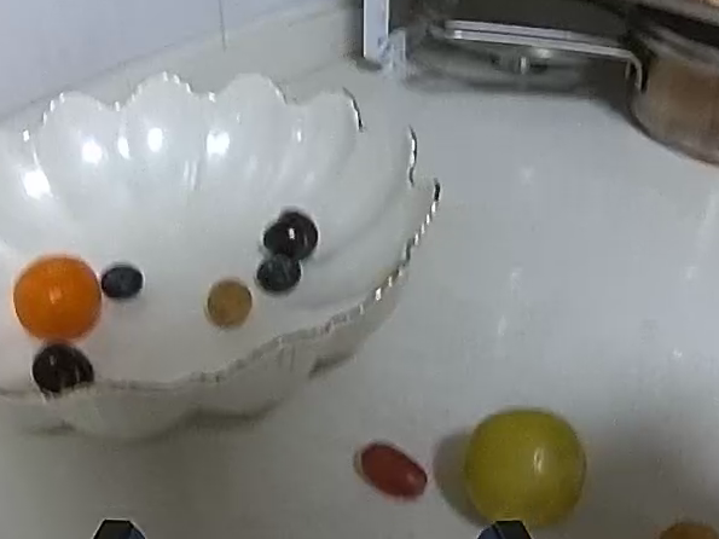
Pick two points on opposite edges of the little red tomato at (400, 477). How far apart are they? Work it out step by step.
Real size ≈ 3.1 cm
Edges: (359, 451), (423, 492)
Size in pixels = √((423 − 359)² + (492 − 451)²) = 76 px
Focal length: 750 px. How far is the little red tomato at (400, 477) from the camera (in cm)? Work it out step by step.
Depth = focal length × real size / size in pixels = 750 × 3.1 / 76 = 30.6 cm
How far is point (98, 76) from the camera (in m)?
0.489
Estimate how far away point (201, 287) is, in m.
0.390
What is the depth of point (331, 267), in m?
0.385
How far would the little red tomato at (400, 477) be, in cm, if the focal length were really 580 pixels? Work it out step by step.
Depth = focal length × real size / size in pixels = 580 × 3.1 / 76 = 23.7 cm
